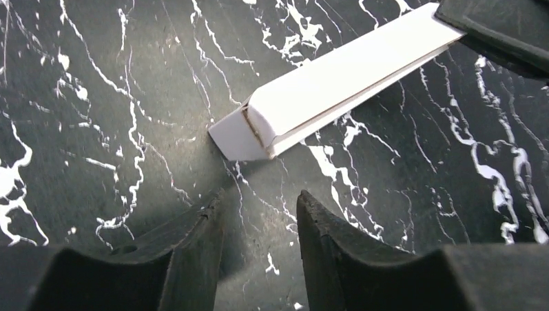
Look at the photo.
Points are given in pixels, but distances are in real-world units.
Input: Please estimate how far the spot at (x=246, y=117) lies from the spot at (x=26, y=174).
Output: 136 millimeters.
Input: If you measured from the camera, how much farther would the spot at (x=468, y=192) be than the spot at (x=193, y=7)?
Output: 61 millimeters.
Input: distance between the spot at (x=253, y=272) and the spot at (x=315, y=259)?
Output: 102 millimeters.
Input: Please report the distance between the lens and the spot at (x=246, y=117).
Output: 128 millimeters.
